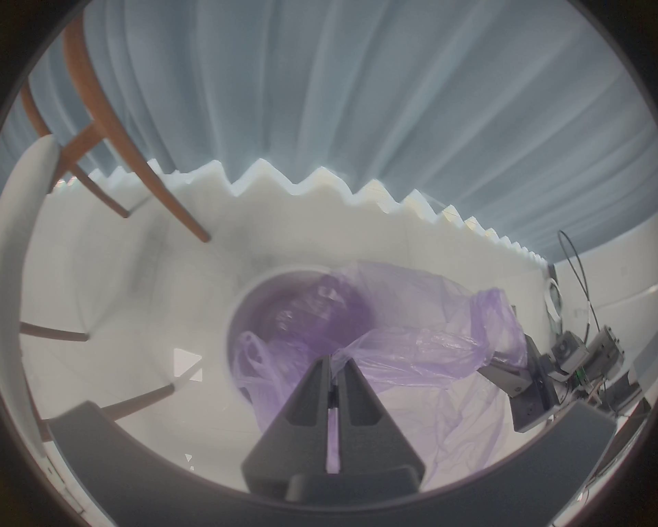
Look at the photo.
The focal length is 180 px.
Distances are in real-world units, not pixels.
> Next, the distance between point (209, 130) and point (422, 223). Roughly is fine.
about 810 mm
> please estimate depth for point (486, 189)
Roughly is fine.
about 535 mm
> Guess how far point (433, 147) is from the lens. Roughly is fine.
about 388 mm
